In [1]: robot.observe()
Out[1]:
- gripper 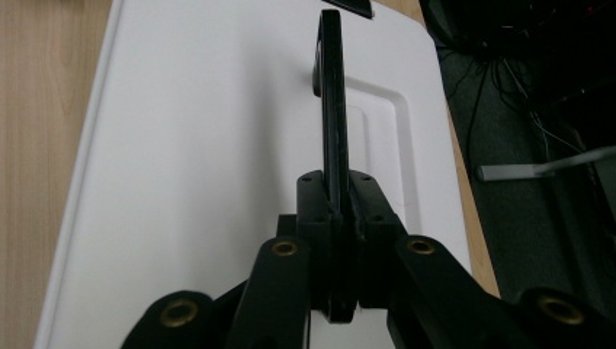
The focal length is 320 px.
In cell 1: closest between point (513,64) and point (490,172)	Point (490,172).
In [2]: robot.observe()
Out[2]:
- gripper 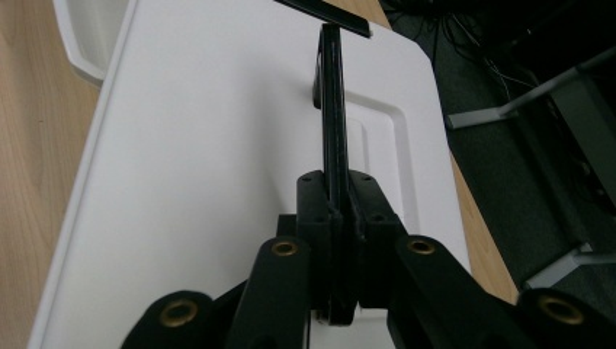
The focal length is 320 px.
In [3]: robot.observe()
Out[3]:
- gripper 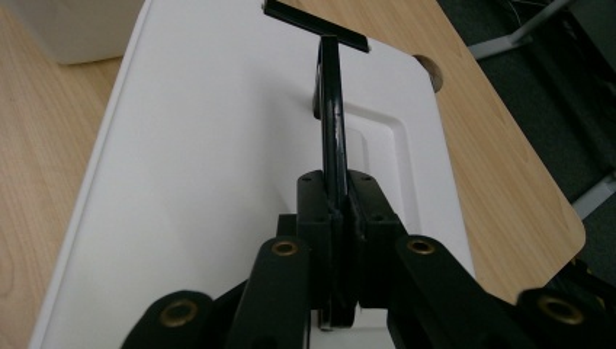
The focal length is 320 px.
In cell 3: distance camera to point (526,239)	0.33 m.
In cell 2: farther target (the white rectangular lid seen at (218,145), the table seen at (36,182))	The table.
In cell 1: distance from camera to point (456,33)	1.45 m.
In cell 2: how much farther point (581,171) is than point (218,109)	1.44 m.
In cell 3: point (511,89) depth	1.32 m.
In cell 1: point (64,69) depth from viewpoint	0.29 m.
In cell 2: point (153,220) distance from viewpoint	0.12 m.
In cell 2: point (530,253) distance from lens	1.33 m.
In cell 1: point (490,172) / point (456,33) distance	0.66 m.
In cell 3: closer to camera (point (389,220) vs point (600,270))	Point (389,220).
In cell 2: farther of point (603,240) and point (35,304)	Point (603,240).
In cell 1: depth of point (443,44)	1.44 m.
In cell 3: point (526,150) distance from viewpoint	0.37 m.
